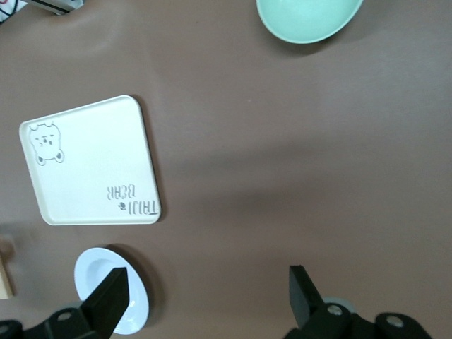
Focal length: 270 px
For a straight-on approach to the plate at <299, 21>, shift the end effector 11.5 cm right and 24.5 cm up.
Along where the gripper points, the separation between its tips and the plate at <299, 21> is 25.1 cm.
